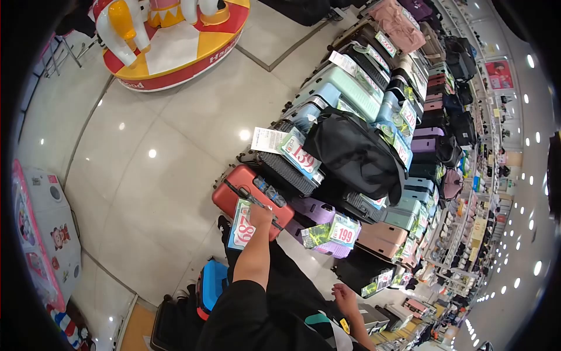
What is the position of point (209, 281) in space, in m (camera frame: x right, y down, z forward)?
(-0.448, 0.601, 0.829)

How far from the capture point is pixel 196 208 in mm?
1127

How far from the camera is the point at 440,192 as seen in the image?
4.223ft

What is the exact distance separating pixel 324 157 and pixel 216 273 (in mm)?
908

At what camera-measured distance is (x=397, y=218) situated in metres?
1.215

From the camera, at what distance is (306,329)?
23.1cm

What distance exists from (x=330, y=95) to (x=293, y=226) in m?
0.742

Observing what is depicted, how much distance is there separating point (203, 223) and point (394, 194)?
3.836ft

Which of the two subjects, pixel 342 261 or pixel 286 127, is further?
pixel 342 261

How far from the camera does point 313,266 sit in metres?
1.463

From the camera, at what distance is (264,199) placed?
743 millimetres

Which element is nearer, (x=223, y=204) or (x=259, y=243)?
(x=259, y=243)

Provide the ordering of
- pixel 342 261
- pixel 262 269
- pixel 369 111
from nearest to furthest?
pixel 262 269 < pixel 369 111 < pixel 342 261

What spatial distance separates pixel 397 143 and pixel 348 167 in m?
0.446

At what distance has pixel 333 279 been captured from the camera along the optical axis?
1.443m

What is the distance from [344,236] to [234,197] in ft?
1.979

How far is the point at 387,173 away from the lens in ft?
2.265

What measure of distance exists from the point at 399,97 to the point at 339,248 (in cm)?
106.2

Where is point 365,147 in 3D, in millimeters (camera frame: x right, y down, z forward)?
(260, -98, 558)

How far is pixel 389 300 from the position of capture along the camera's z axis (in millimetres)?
2066

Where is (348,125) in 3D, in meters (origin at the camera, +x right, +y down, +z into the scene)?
(0.198, -0.167, 0.544)

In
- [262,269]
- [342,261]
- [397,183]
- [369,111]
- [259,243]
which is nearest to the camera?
[262,269]

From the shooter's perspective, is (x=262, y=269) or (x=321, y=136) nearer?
(x=262, y=269)
